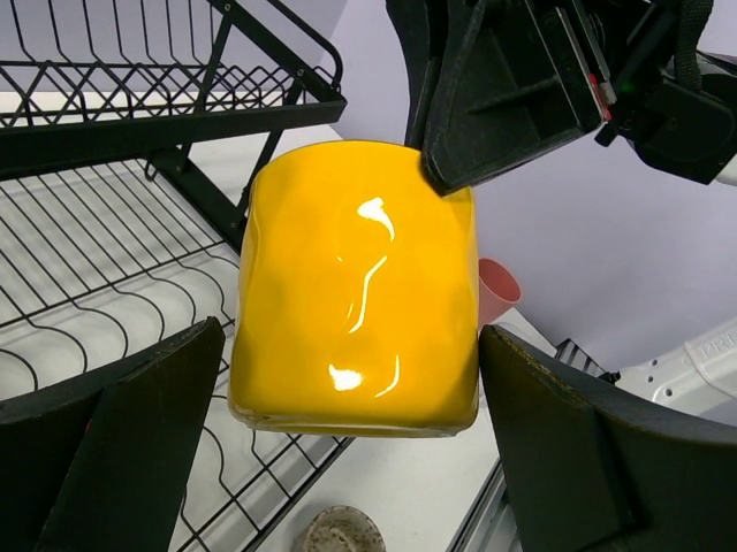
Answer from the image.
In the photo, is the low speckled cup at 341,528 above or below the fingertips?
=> Below
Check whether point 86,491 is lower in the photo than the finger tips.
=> Yes
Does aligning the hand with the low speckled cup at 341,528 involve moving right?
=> No
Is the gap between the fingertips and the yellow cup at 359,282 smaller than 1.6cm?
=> No
